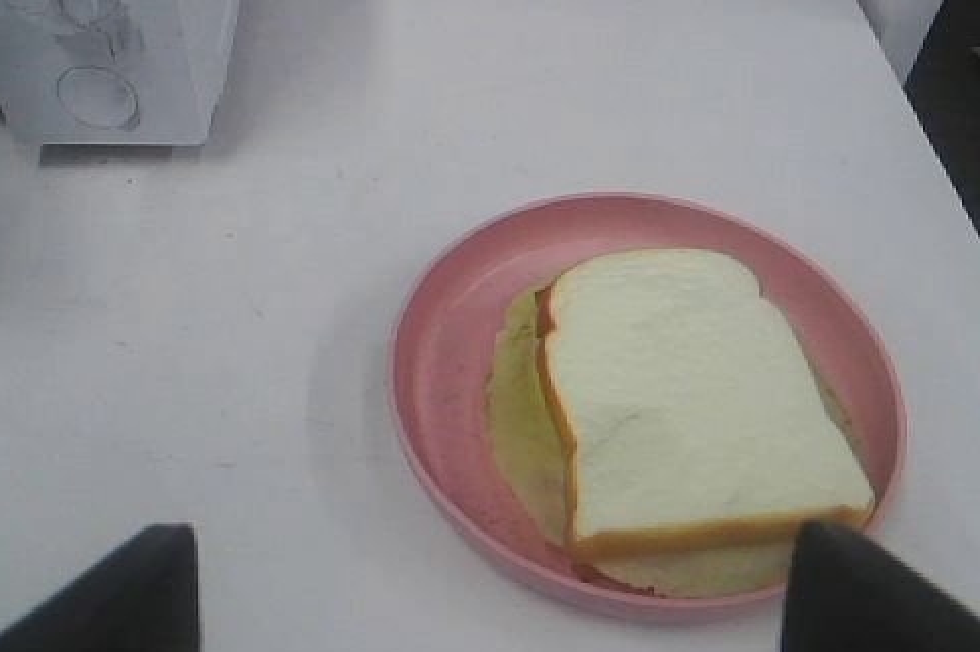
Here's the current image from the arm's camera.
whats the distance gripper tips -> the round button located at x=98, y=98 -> 43.1cm.
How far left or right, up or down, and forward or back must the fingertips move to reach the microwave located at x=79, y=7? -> Left 16.7cm, up 4.8cm and forward 34.9cm.
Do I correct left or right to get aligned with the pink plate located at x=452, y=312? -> Left.
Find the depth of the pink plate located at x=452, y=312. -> 45.1cm.
